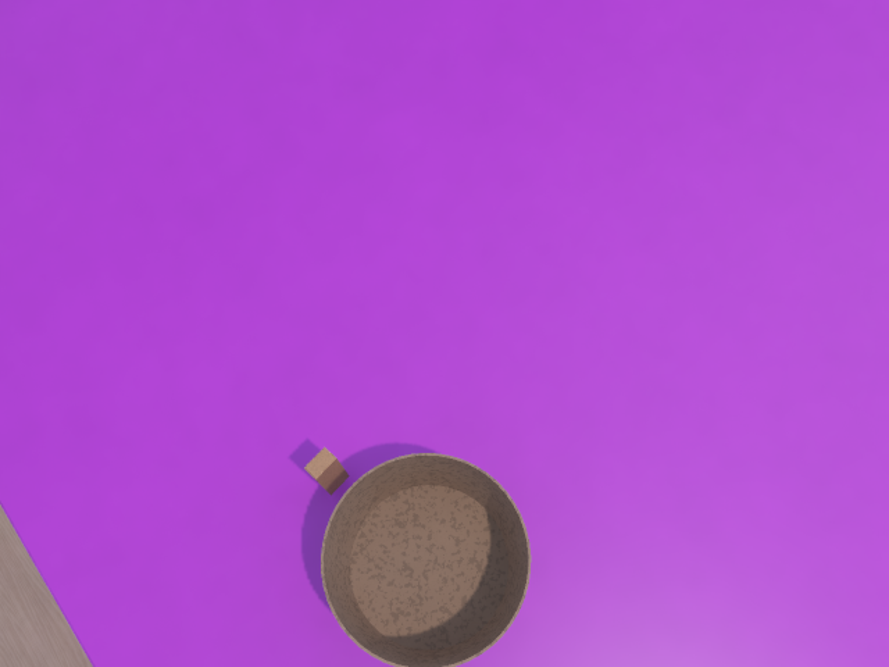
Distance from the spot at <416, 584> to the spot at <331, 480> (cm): 8.0
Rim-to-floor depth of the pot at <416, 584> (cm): 5.9
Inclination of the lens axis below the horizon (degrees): 70
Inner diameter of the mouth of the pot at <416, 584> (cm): 10.8
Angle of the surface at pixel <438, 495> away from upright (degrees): 90
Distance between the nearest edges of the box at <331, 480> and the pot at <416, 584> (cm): 1.8
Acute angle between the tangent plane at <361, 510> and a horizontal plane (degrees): 79
